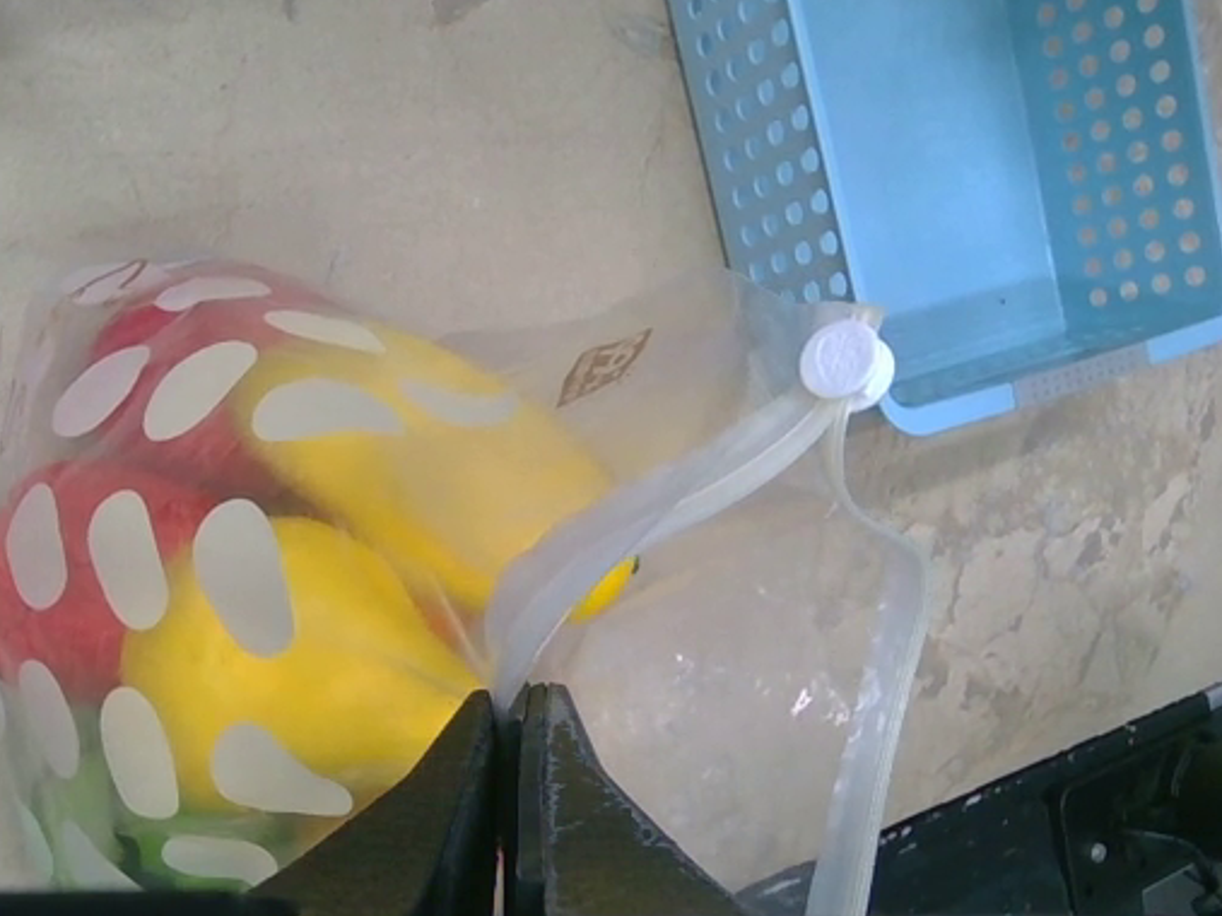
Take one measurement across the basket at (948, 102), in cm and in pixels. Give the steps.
True size ~ 21.6 cm
Edges: (714, 200), (1207, 120)
Size in pixels = sqrt((1207 - 714)**2 + (200 - 120)**2) = 499 px
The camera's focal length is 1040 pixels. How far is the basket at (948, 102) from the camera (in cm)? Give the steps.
Distance from the camera = focal length * true size / size in pixels = 1040 * 21.6 / 499 = 45.0 cm
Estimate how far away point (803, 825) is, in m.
0.46
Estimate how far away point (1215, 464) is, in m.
0.57
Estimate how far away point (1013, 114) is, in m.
0.50
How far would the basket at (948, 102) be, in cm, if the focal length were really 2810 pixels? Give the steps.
Distance from the camera = focal length * true size / size in pixels = 2810 * 21.6 / 499 = 121.6 cm
